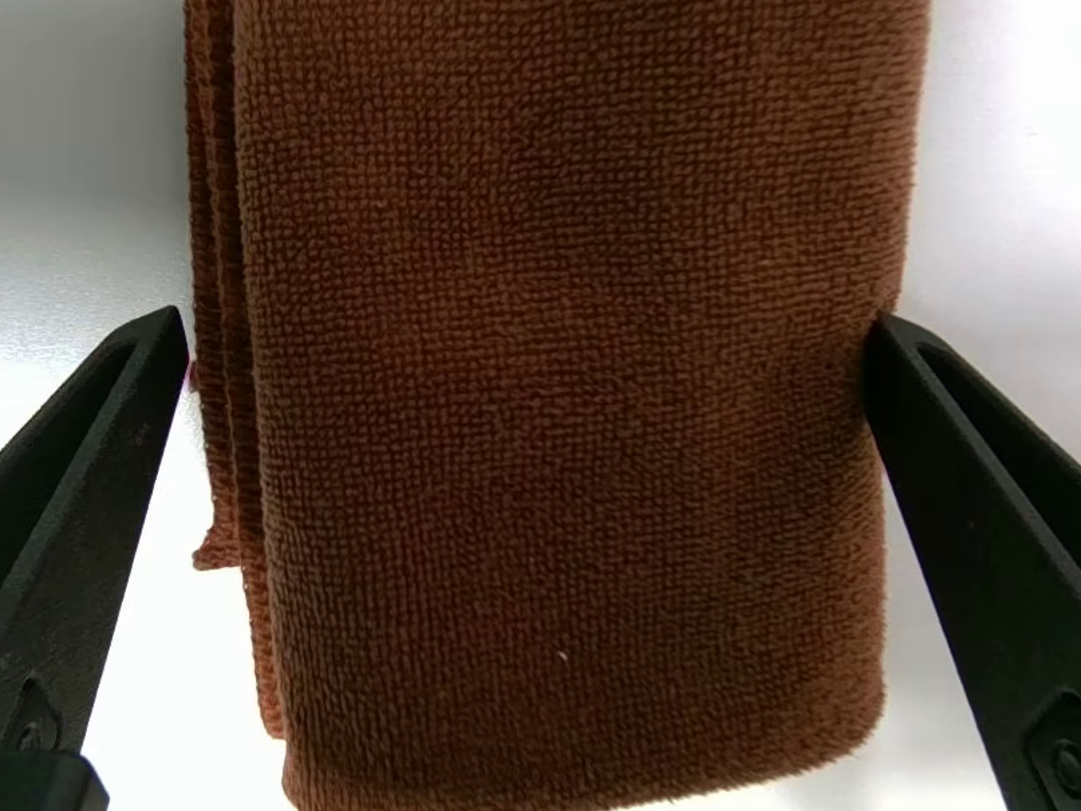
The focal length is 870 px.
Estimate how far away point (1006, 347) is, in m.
0.154
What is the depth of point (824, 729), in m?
0.126
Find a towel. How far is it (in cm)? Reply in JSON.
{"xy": [553, 95], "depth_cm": 9.5}
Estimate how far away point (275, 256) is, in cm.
11.0
